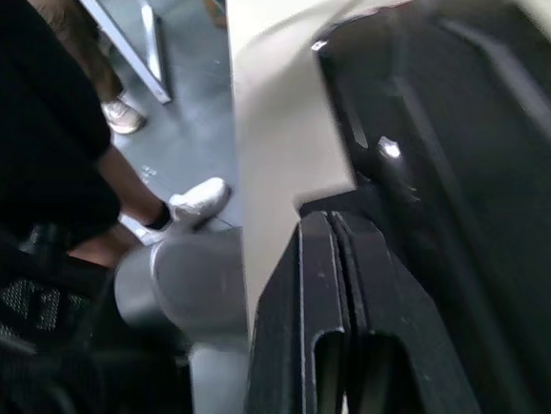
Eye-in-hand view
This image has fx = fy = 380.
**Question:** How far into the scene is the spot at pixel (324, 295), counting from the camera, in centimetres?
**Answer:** Roughly 6.4 centimetres.

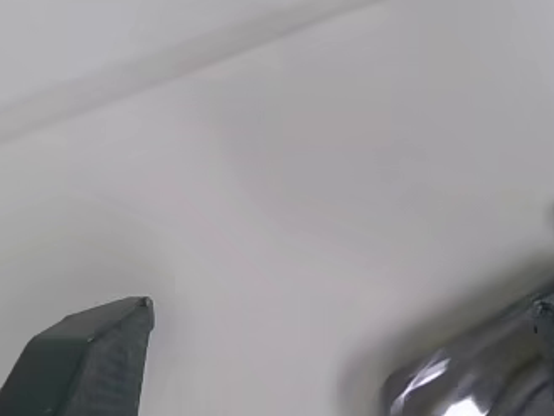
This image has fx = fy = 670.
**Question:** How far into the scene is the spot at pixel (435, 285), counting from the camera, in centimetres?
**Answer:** Roughly 18.7 centimetres.

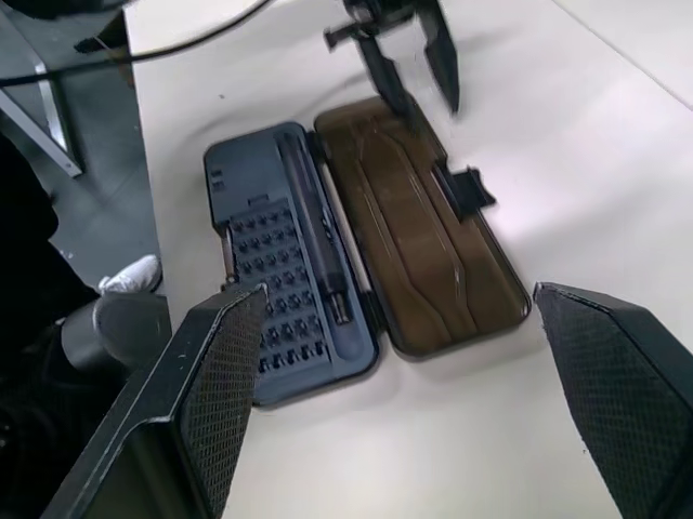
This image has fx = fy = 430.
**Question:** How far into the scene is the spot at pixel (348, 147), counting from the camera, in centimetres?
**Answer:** Roughly 32.2 centimetres.

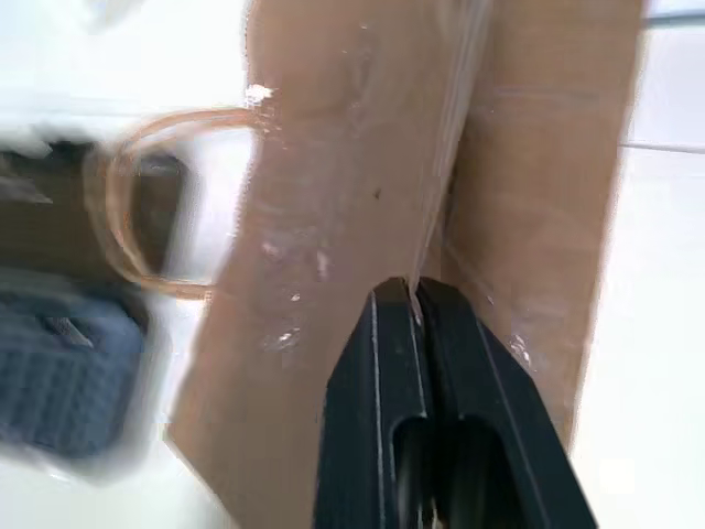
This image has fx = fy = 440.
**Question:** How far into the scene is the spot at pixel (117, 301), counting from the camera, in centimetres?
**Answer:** Roughly 22.6 centimetres.

